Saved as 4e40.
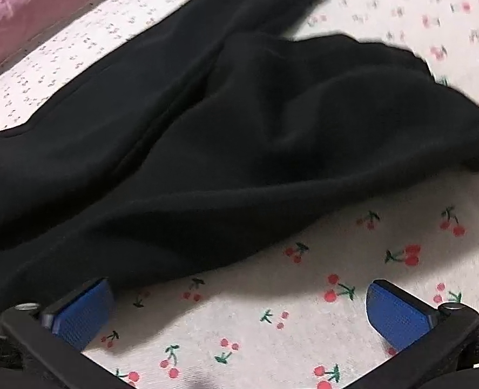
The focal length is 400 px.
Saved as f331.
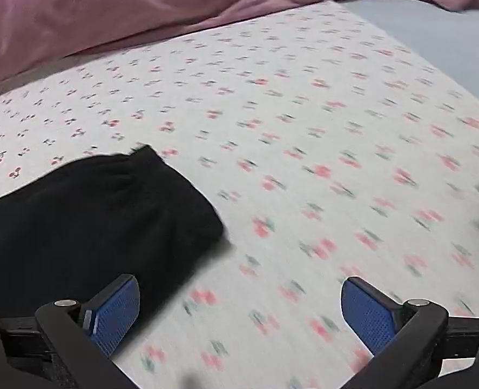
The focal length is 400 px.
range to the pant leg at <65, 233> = 236 millimetres
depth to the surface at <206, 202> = 239 millimetres
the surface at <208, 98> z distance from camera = 368 millimetres
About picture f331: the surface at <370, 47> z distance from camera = 416 millimetres
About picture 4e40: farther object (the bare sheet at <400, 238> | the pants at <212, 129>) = the pants
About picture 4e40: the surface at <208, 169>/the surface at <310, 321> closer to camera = the surface at <310, 321>
